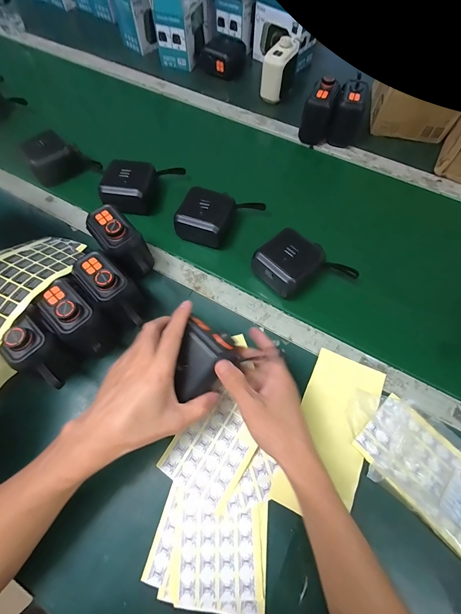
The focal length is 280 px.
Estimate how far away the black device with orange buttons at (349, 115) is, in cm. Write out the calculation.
Edges: (360, 72), (338, 147)
Real span ≈ 16.6 cm
Span in the image = √((360 - 338)² + (147 - 72)²) = 78 px
Depth = focal length × real span / span in the image = 280 × 16.6 / 78 = 59.6 cm
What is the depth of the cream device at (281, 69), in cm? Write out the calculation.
Edges: (284, 35), (272, 104)
Real span ≈ 16.5 cm
Span in the image = √((284 - 272)² + (104 - 35)²) = 70 px
Depth = focal length × real span / span in the image = 280 × 16.5 / 70 = 66.0 cm
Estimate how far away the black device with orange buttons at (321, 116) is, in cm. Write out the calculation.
Edges: (328, 77), (307, 145)
Real span ≈ 15.2 cm
Span in the image = √((328 - 307)² + (145 - 77)²) = 71 px
Depth = focal length × real span / span in the image = 280 × 15.2 / 71 = 59.9 cm
